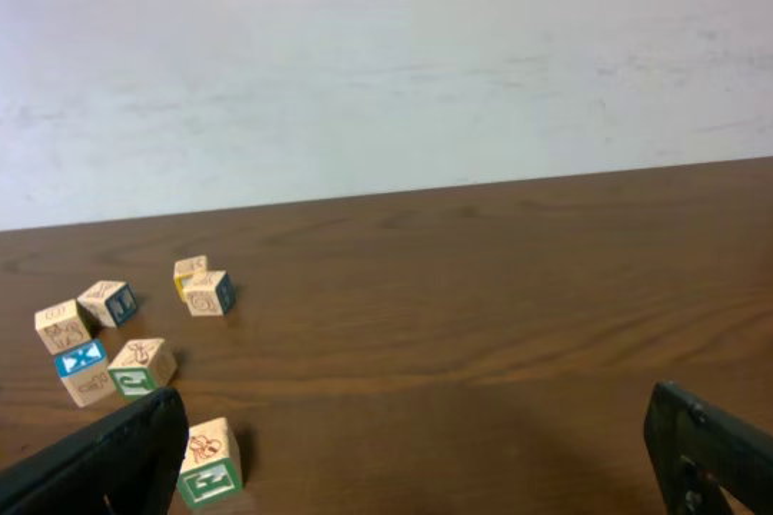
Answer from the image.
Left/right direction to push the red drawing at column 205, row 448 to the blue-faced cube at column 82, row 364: left.
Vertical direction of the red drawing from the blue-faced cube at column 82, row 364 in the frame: down
